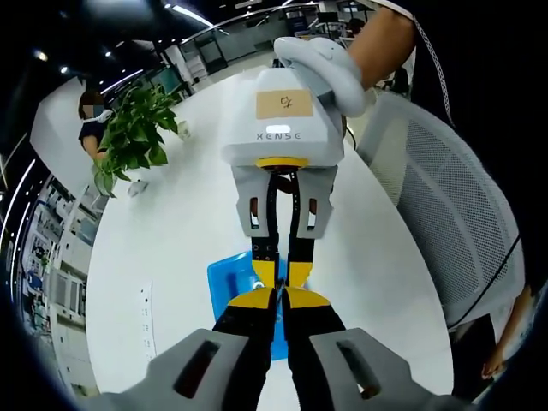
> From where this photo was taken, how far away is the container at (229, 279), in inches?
11.8 inches.
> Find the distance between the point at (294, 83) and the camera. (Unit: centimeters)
7.3 centimeters.
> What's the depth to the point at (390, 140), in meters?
0.313 meters.
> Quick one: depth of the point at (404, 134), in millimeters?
273 millimeters.
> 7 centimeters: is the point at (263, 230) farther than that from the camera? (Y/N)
Y.
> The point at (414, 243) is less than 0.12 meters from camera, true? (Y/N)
N.
